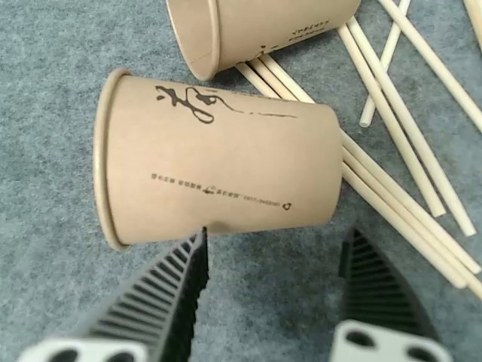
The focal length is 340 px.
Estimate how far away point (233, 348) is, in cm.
15.7
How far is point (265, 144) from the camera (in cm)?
12.4
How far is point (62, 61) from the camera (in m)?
0.21
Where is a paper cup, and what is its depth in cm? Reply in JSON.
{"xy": [190, 157], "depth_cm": 11.8}
